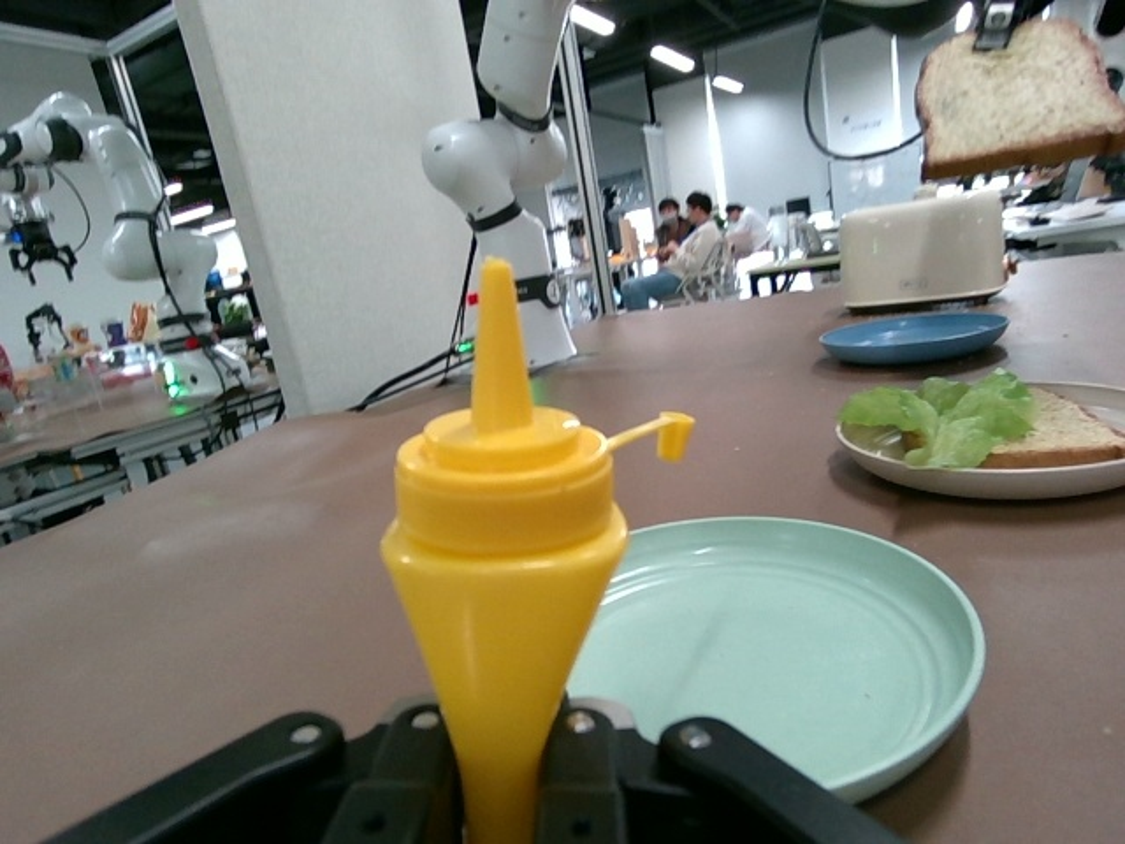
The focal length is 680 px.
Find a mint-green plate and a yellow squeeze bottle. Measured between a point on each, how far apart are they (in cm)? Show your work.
Mint-green plate: at (811, 633), depth ≈ 29.0 cm
Yellow squeeze bottle: at (505, 540), depth ≈ 10.7 cm
Difference across the image ≈ 13.5 cm
Depth difference = 29.0 - 10.7 = 18.3 cm
Straight-line distance = √(difference across the image² + depth difference²) = √(13.5² + 18.3²) = 22.7 cm
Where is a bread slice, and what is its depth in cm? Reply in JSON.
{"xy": [1032, 101], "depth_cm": 46.2}
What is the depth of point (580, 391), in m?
0.891
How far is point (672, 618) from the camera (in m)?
0.321
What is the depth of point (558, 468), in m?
0.109
